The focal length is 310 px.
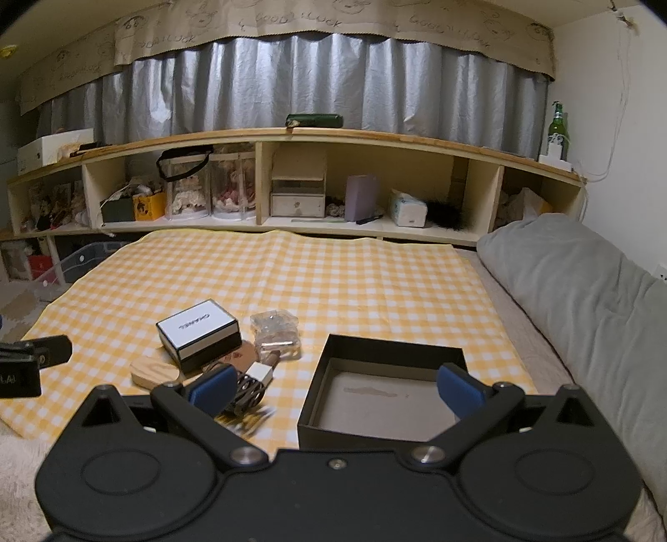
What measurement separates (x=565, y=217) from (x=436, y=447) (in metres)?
1.012

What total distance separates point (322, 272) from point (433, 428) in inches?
17.79

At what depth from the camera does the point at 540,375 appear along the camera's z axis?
459 millimetres

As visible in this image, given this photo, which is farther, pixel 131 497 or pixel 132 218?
pixel 132 218

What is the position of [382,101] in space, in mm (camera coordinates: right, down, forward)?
(156, -679, 966)

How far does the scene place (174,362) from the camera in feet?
1.455

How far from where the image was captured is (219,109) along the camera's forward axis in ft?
3.153

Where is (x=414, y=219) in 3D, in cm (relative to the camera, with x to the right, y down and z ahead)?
(23.6, -21.8, 93.7)

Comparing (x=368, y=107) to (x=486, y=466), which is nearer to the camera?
(x=486, y=466)

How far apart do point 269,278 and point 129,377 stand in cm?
37.5

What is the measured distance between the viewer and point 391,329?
1.843ft

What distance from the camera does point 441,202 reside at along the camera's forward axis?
103.3 centimetres

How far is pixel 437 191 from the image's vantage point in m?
1.070

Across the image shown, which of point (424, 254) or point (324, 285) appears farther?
point (424, 254)

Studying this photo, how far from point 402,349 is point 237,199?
0.735 meters

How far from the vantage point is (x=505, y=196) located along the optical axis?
97.9 centimetres

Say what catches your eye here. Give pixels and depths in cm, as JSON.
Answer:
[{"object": "grey pillow", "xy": [584, 292], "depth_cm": 48.7}, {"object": "Chanel box", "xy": [199, 333], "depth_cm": 43.9}]

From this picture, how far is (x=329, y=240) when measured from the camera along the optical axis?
2.842 feet
